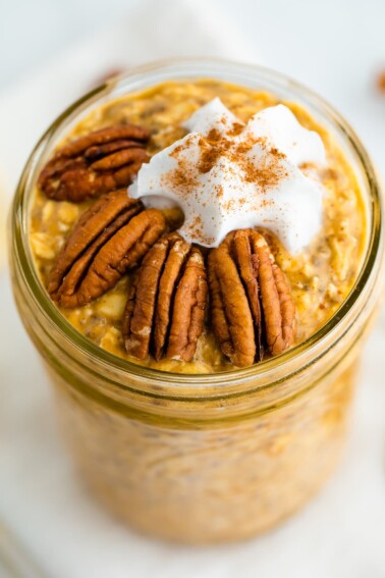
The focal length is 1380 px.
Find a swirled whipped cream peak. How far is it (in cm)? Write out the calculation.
Location: (238, 175)
Edge pixels: (139, 171), (320, 184)
Size in the image = √((320 - 139)² + (184 - 171)²) = 181 px
True size ≈ 3.9 cm
Depth = focal length × true size / size in the image = 1380 × 3.9 / 181 = 29.7 cm
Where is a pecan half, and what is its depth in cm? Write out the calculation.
Location: (249, 299)
Edge pixels: (237, 230), (260, 359)
Size in the image = √((260 - 237)² + (359 - 230)²) = 131 px
True size ≈ 2.7 cm
Depth = focal length × true size / size in the image = 1380 × 2.7 / 131 = 28.4 cm
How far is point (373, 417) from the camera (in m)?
0.367
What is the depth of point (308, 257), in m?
0.293
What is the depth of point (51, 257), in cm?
30.0
